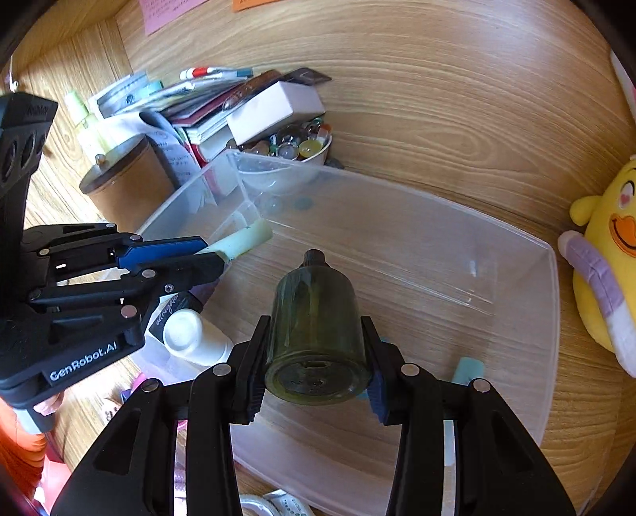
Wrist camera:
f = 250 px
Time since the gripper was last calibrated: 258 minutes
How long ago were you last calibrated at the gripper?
258 minutes ago
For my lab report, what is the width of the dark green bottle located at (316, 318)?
about 35 millimeters
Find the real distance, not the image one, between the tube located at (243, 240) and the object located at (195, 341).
about 68 millimeters
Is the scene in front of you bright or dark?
Bright and well lit
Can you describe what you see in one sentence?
My black gripper is holding a dark green bottle over a clear plastic container on a wood-grain surface, with another robot arm on the left, assorted small items behind, and a yellow plush toy on the right.
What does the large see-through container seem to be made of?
Clear plastic
